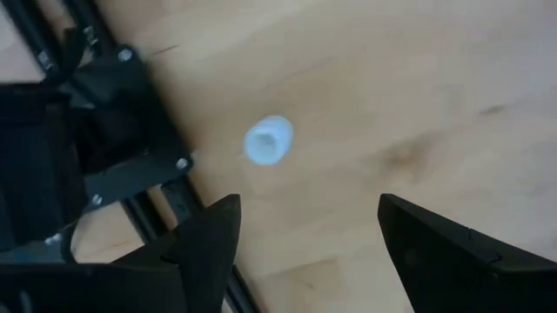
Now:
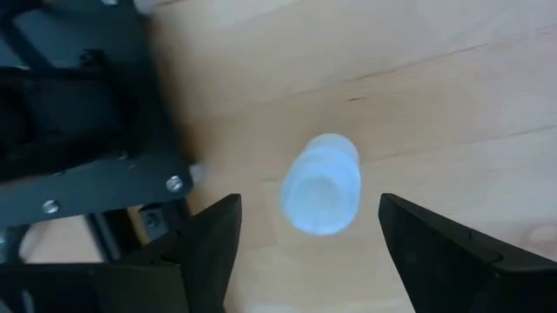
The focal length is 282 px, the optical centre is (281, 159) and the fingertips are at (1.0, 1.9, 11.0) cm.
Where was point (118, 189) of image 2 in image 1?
[143, 176]
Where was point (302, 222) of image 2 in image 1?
[264, 160]
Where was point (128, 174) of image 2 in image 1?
[150, 163]
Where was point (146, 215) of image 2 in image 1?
[166, 189]
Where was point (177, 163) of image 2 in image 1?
[181, 152]
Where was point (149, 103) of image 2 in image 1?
[158, 116]
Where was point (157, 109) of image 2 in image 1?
[163, 119]
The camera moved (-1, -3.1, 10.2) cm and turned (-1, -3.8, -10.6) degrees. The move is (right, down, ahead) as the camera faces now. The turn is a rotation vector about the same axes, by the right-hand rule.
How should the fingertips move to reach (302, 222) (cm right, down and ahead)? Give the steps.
Match in image 1: (264, 160)
Lens distortion: small
With the camera's turn undone = (264, 160) rotated by (1, 3.8, 10.6) degrees = (283, 154)
Disparity in y = 154 - 222 = -68 px
Pixels from centre = 154 - 159 = -5 px
Depth = (focal length * move down - pixels from centre * move ahead) / disparity = (282 * (-3.1) - (-5) * 10.2) / (-68) = (-874.2 - (-51)) / (-68) = -823.2 / (-68) = 12.1 cm
Right of the camera = (x - centre x) * depth / focal length = (302 - 281) * 12.1 / 282 = 0.9 cm
Down from the camera = (y - centre y) * depth / focal length = (222 - 159) * 12.1 / 282 = 2.7 cm
From the fingertips = (right, down, depth) - fingertips = (0.9, 2.7, 12.1) - (1.0, 1.9, 11.0) = (-0.1, 0.8, 1.1) cm
Between the fingers? maybe
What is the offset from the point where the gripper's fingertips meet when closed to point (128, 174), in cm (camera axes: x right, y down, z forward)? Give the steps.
Match in image 1: (150, 163)
Lens distortion: small
With the camera's turn undone = (150, 163) rotated by (1, 3.8, 10.6) degrees = (174, 136)
Disparity in x = 174 - 128 = 46 px
Pixels from centre = 174 - 281 = -107 px
Depth = (focal length * move right - pixels from centre * move ahead) / disparity = (282 * (-1) - (-107) * 10.2) / 46 = (-282 - (-1091.4)) / 46 = 809.4 / 46 = 17.6 cm
Right of the camera = (x - centre x) * depth / focal length = (128 - 281) * 17.6 / 282 = -9.5 cm
Down from the camera = (y - centre y) * depth / focal length = (174 - 159) * 17.6 / 282 = 0.9 cm
From the fingertips = (right, down, depth) - fingertips = (-9.5, 0.9, 17.6) - (1.0, 1.9, 11.0) = (-10.5, -1.0, 6.6) cm
Between the fingers? no
